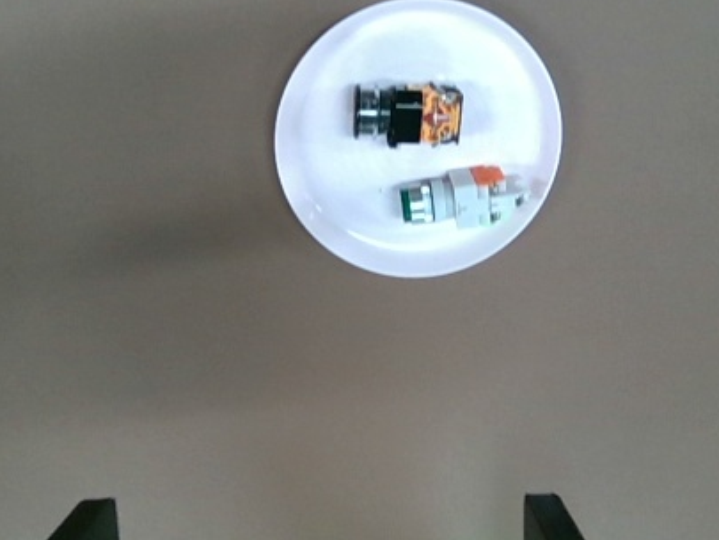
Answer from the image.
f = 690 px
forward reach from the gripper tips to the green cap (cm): 28.7
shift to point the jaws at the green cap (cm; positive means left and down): -7.1, -6.5
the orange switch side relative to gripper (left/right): right
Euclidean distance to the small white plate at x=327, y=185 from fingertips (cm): 32.4
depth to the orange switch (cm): 42.6
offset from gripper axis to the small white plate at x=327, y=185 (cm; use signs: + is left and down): 1.3, -7.3
